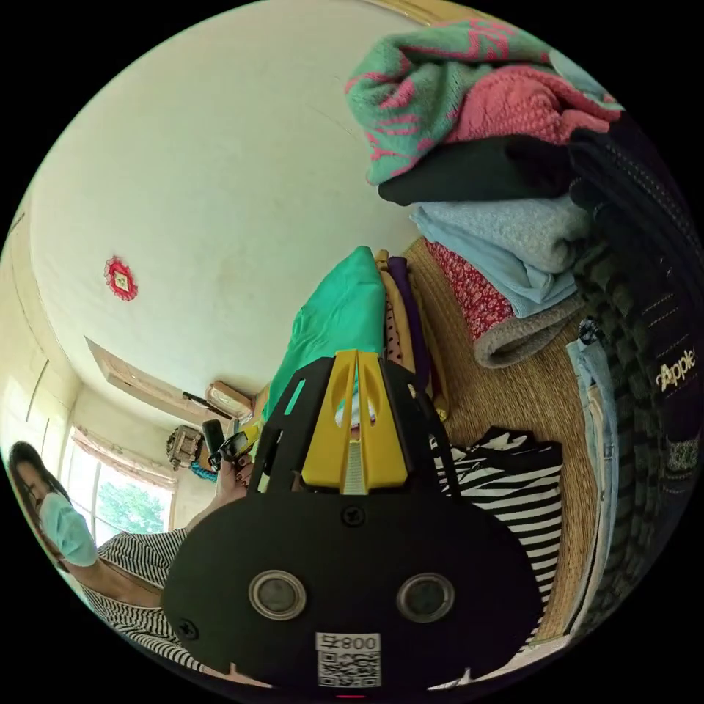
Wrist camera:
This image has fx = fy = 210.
(1) Check the photo: how much farther is point (424, 251) than point (499, 292)?
Solution: The gap is 32.2cm.
(2) Check the photo: how much farther is point (301, 284) than point (517, 271)?
Solution: The gap is 55.4cm.
(3) Check the photo: how much farther is point (264, 337) than point (391, 195)?
Solution: The gap is 64.2cm.
